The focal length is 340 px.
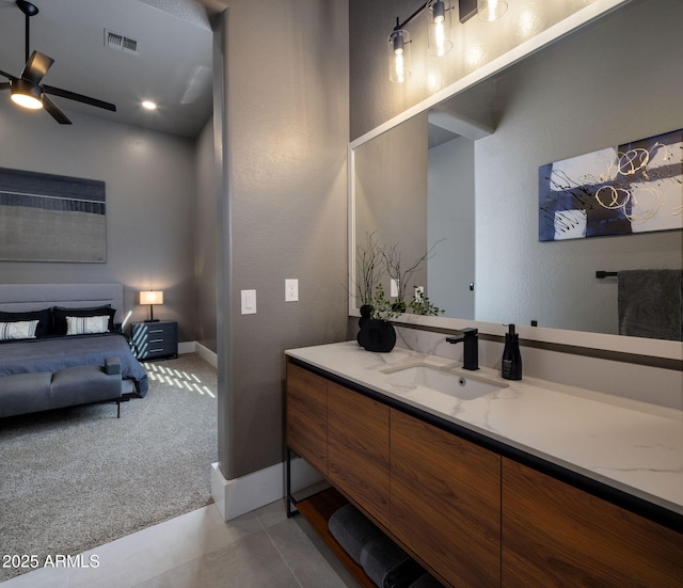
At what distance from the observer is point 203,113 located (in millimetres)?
4758

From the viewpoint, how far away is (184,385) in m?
3.98

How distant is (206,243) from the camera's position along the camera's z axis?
509cm

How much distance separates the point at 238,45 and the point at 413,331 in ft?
5.60

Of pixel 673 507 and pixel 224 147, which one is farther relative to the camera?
pixel 224 147

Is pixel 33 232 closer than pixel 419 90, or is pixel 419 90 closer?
pixel 419 90

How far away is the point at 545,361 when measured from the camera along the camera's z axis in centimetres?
121

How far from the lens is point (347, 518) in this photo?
1519 millimetres

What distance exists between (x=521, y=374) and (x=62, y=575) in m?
2.04

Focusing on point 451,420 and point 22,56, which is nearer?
point 451,420

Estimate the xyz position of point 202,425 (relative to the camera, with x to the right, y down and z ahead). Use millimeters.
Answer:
(-1209, 1139, 2934)

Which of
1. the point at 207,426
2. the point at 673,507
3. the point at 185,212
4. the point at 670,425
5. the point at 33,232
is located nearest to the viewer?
the point at 673,507

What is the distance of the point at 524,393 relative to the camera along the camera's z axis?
3.57ft

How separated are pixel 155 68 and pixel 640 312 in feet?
15.4

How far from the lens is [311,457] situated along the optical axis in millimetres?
1579

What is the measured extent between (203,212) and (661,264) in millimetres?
5383

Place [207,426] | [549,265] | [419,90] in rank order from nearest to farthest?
1. [549,265]
2. [419,90]
3. [207,426]

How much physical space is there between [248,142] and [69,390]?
259cm

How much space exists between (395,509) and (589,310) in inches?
35.8

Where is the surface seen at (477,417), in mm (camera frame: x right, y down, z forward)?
(360, 327, 894)

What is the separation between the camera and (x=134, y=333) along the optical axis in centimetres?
487

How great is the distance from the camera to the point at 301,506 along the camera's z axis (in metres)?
1.71

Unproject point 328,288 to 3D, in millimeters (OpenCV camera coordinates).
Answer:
(-82, -33, 2074)
